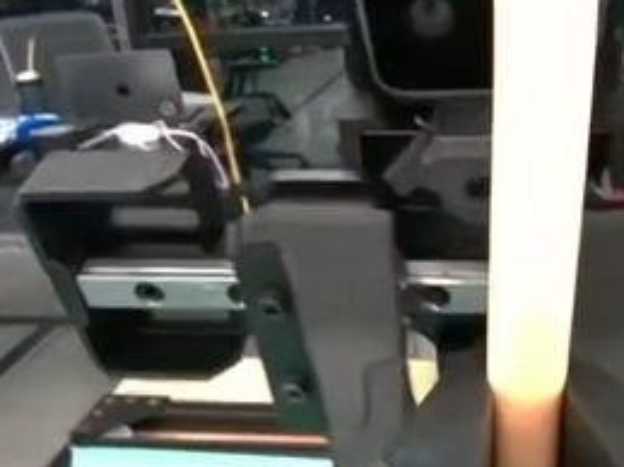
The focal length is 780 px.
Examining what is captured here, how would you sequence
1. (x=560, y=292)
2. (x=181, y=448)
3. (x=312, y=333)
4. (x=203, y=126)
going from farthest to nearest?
1. (x=203, y=126)
2. (x=181, y=448)
3. (x=312, y=333)
4. (x=560, y=292)

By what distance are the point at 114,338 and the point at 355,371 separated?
6.7 centimetres

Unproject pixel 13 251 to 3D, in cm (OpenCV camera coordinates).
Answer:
(-132.4, 8.7, 378.8)

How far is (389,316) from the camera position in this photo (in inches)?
5.36

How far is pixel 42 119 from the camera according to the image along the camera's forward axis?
2336 millimetres

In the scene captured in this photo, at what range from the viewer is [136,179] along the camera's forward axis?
156 millimetres

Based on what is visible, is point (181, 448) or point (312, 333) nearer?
point (312, 333)

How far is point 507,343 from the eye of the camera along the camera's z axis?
0.083 metres

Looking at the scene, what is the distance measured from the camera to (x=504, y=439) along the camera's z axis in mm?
86

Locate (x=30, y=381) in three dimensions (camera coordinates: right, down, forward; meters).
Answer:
(-0.885, 0.478, 2.661)

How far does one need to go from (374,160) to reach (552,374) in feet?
0.287

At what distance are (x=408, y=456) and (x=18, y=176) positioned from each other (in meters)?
2.059

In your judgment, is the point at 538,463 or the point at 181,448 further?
the point at 181,448

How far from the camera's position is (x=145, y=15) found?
3722mm

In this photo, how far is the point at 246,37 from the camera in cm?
367.0

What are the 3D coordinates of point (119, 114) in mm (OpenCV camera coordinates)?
(-538, -340, 2367)

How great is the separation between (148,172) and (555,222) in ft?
0.326

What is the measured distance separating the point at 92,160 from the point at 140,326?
1.57 inches

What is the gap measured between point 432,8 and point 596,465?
0.330 feet

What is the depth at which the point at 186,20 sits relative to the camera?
10.993 ft

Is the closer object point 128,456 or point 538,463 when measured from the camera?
point 538,463

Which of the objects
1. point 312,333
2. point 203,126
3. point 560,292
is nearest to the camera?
point 560,292

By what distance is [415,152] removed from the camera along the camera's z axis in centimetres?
15.6
